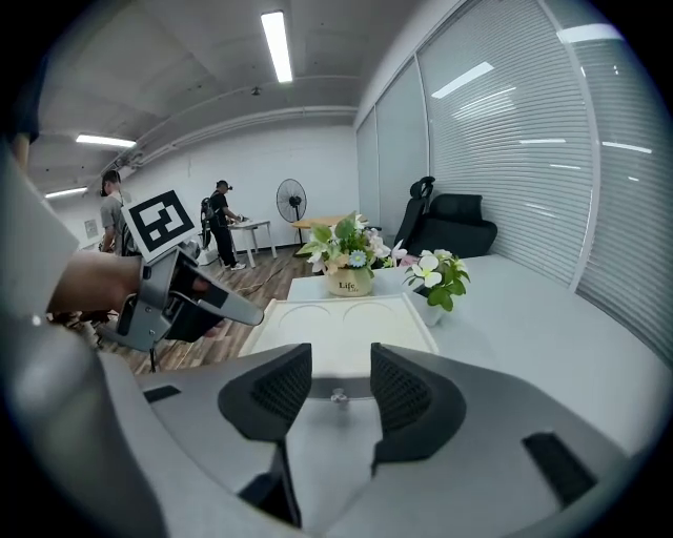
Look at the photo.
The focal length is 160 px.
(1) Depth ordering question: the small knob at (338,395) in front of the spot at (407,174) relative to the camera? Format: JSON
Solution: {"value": true}
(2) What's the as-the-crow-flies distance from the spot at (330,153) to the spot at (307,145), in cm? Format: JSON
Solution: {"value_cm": 54.6}
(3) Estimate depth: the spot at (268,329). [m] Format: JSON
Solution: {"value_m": 0.223}
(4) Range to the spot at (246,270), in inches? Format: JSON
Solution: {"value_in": 107.6}
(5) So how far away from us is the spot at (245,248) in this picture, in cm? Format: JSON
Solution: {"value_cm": 351.0}
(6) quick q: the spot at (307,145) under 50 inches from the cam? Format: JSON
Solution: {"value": false}
